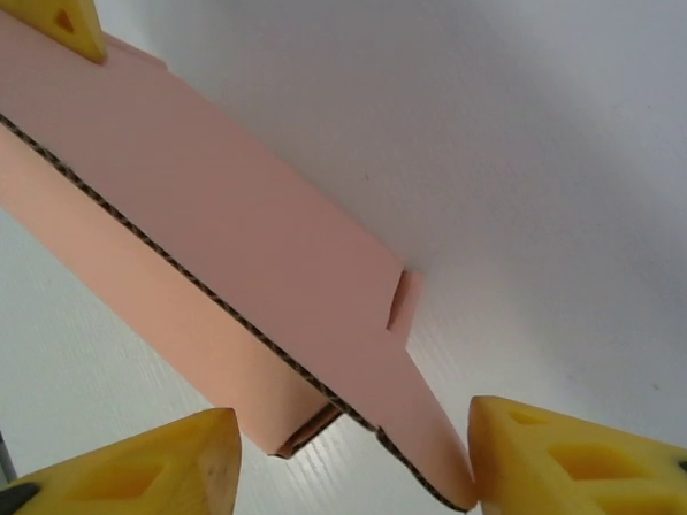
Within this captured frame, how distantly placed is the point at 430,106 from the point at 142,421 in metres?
0.210

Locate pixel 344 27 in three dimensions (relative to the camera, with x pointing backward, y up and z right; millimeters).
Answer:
(-208, 108, 1)

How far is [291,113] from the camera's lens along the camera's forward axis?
214mm

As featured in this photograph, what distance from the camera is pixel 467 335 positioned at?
192 millimetres

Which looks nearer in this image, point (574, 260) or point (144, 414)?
point (574, 260)

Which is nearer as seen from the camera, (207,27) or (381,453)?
(381,453)

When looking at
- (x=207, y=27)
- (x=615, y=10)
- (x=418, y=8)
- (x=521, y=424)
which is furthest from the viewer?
(x=207, y=27)

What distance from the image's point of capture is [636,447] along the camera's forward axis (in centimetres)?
6.8

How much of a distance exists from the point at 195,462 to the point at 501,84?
7.19 inches

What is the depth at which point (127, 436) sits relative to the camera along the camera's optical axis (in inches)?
9.21

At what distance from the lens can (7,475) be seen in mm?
261

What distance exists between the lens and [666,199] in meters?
0.172

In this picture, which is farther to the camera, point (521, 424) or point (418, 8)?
point (418, 8)

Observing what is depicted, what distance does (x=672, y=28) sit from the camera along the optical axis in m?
0.172

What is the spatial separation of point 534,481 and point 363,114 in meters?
0.173

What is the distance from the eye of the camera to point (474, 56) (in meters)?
0.192

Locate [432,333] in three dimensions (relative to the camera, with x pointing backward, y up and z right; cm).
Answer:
(-19.6, -3.3, 3.8)

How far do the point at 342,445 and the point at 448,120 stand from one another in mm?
153

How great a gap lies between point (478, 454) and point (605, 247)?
12.7cm

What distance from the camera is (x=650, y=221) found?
174mm

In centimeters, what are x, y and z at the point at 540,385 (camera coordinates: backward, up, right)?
(-18.4, -5.3, 8.1)

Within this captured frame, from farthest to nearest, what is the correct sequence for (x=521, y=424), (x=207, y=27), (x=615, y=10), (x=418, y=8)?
(x=207, y=27) → (x=418, y=8) → (x=615, y=10) → (x=521, y=424)

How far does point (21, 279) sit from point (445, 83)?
0.832 ft
